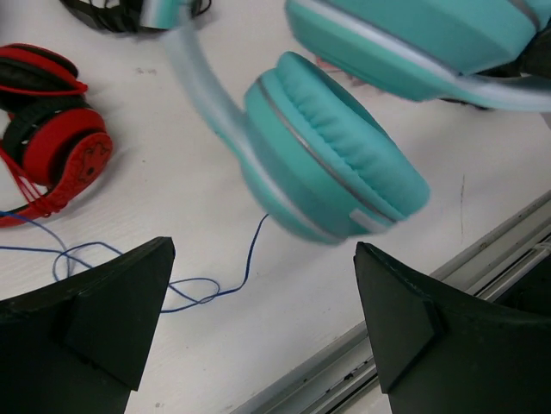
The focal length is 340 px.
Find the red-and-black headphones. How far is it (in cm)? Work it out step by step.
Location: (56, 146)
Opposite edges: (56, 53), (56, 211)
Span in the image = 211 − 53 = 158 px
Physical span ≈ 14.6 cm
Depth = focal length × physical span ÷ span in the image = 340 × 14.6 ÷ 158 = 31.4 cm
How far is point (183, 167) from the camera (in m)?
0.388
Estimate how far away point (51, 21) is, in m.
0.389
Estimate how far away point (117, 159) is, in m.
0.372
